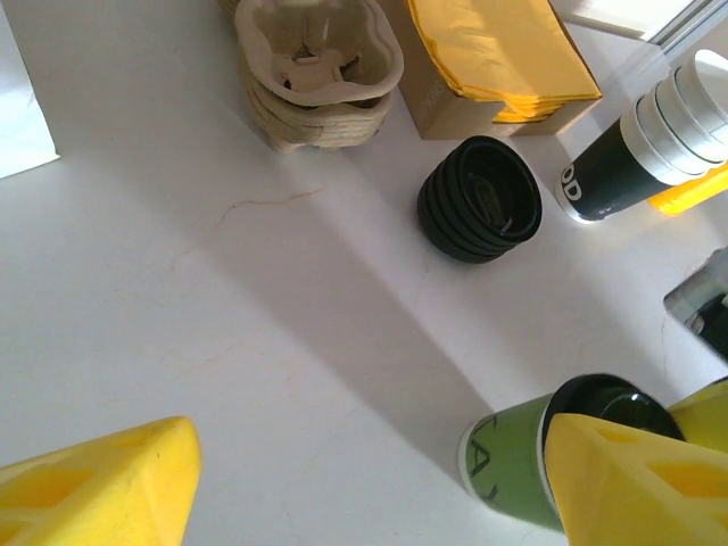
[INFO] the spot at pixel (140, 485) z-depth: 0.072 m
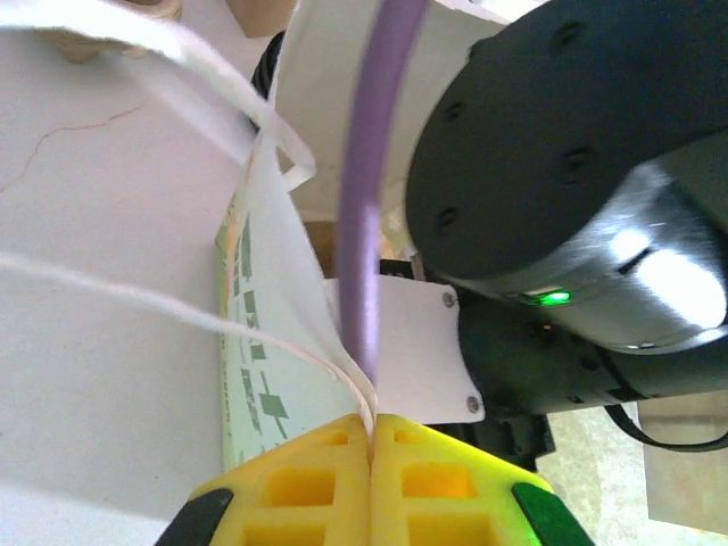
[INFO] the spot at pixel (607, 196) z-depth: 0.065 m
